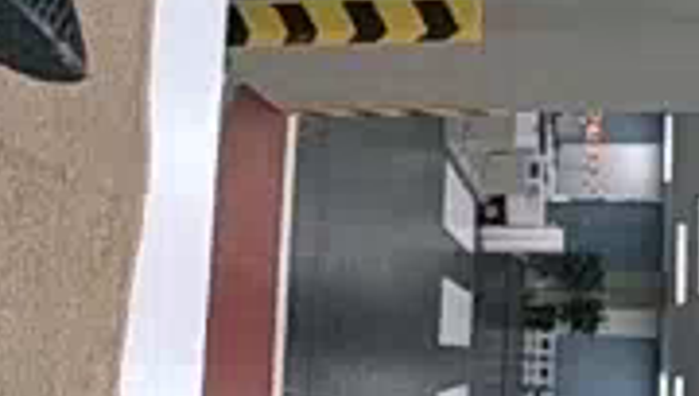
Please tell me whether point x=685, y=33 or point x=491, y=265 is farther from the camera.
point x=491, y=265
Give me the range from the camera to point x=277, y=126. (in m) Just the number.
3.14
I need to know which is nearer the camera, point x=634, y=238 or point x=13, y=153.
point x=13, y=153
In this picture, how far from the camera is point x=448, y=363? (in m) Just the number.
6.98
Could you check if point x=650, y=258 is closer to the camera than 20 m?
yes
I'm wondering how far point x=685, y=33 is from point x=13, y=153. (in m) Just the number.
2.04
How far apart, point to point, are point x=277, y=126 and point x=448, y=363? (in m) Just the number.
4.32
